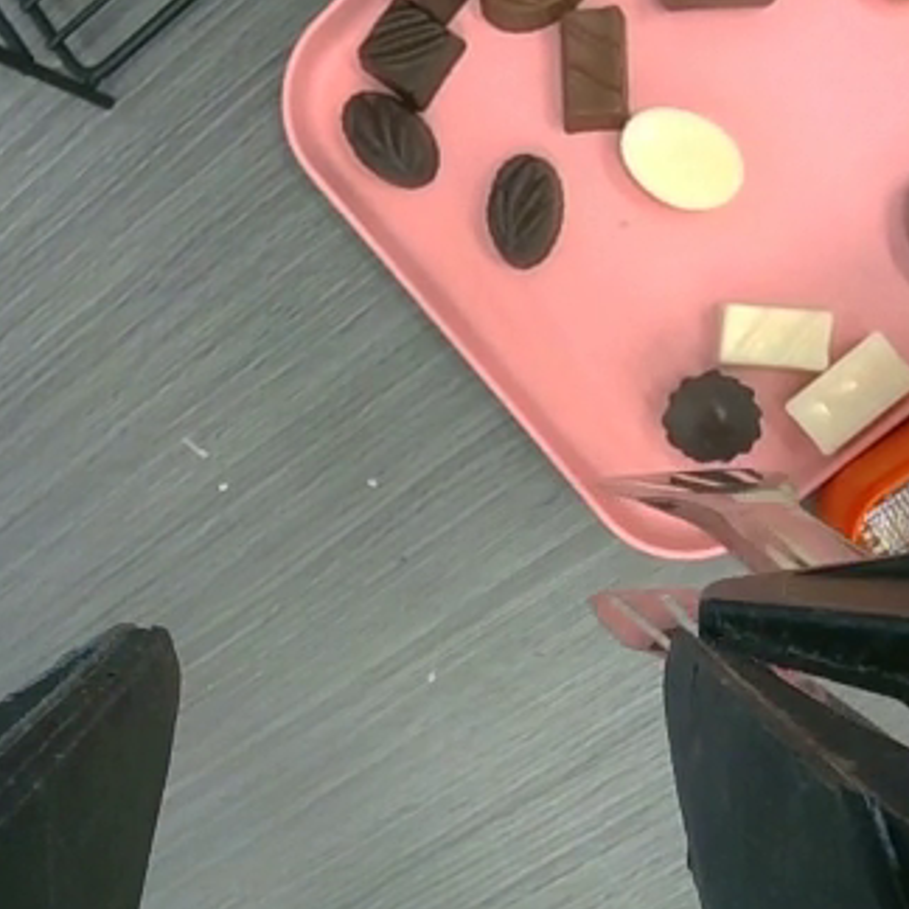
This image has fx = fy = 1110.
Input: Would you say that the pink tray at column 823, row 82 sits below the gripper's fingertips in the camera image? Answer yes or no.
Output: no
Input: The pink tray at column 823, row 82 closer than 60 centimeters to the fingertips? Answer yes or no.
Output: yes
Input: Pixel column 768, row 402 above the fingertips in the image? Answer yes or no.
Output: yes
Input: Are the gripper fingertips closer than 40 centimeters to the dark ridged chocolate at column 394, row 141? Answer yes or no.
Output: yes
